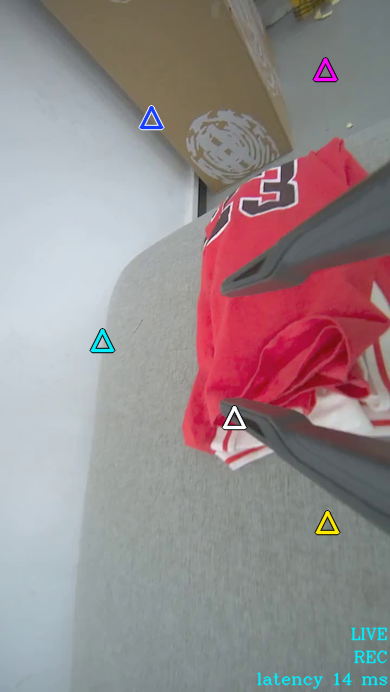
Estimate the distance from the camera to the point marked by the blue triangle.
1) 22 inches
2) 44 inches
1
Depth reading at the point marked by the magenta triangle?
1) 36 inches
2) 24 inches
2
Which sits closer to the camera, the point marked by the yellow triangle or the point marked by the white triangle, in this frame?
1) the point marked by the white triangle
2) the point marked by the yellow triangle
1
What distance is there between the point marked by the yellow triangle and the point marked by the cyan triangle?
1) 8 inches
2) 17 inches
2
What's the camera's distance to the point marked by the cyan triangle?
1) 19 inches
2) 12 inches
1
